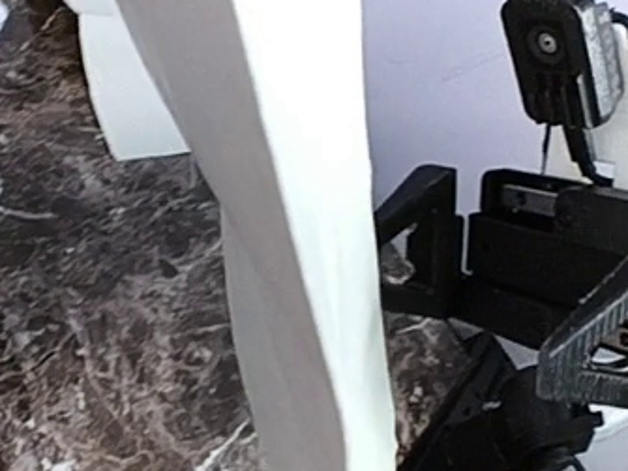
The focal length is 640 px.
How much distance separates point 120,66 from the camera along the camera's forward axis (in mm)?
537

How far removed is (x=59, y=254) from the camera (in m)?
0.405

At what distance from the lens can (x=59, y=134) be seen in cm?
45.5

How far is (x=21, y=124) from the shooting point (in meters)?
0.434

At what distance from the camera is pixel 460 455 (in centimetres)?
53.6

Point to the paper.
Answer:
(259,137)

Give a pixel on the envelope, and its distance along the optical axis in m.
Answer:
[120, 62], 0.539 m

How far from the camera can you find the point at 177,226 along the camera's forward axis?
1.616 feet

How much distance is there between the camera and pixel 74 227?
1.389 ft

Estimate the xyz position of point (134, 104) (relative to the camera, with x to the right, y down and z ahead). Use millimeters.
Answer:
(-153, -112, 527)

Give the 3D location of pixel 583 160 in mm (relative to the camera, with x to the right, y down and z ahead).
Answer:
(102, -29, 228)

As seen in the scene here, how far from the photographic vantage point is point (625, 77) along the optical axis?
209mm

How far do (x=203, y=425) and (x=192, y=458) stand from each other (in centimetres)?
2.7

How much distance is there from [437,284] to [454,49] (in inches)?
18.68

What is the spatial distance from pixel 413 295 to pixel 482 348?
0.495 metres

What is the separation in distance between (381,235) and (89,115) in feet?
1.097

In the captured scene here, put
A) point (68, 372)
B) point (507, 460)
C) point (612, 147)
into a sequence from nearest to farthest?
point (612, 147)
point (68, 372)
point (507, 460)

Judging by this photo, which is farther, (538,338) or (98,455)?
(98,455)

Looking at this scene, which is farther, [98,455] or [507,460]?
[507,460]
